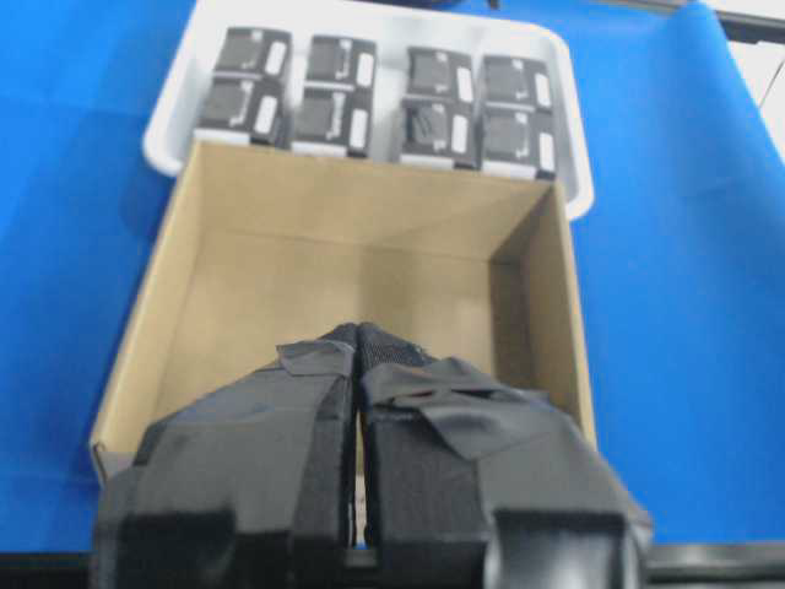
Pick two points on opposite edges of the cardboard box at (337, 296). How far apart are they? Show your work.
True span ≈ 22.6 cm
Edges: (132, 312), (575, 278)
Span in pixels = √((575 − 132)² + (312 − 278)²) = 444 px
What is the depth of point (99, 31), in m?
0.629
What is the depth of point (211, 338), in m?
0.446
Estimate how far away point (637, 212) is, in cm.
55.7
